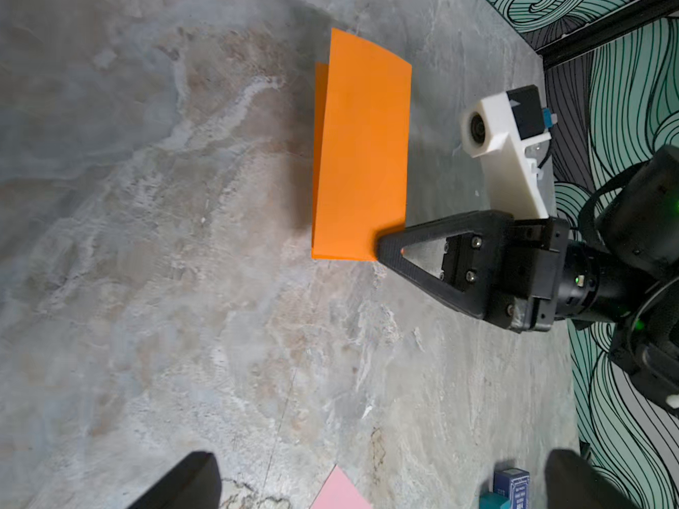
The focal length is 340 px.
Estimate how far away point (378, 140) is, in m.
0.218
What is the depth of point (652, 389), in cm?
24.1
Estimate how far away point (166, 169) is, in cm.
17.5
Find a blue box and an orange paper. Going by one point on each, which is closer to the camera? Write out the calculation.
Blue box: at (511, 480), depth ≈ 38.8 cm
Orange paper: at (364, 107), depth ≈ 21.4 cm
Depths: 21.4 < 38.8
Closer to the camera: orange paper
